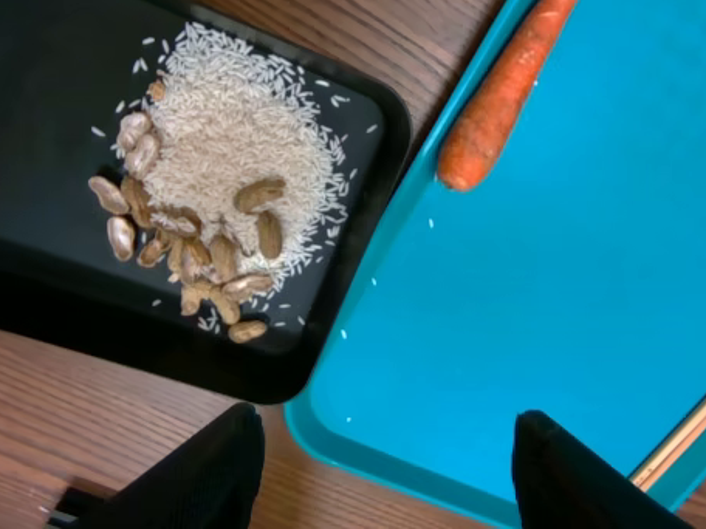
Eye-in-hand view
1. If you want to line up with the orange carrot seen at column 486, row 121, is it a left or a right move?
right
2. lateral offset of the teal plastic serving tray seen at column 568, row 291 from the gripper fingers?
0.113 m to the right
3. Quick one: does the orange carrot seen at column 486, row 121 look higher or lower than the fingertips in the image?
higher
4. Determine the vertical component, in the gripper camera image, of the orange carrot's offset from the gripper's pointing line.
0.020 m up
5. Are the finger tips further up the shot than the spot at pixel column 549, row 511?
yes
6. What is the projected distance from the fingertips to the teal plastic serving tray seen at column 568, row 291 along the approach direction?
around 0.202 m
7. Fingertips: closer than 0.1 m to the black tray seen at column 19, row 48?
no
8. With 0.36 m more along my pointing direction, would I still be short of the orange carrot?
no
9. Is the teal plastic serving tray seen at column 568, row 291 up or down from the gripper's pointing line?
down
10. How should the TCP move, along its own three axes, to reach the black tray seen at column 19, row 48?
0.182 m to the left, 0.054 m up and 0.193 m forward
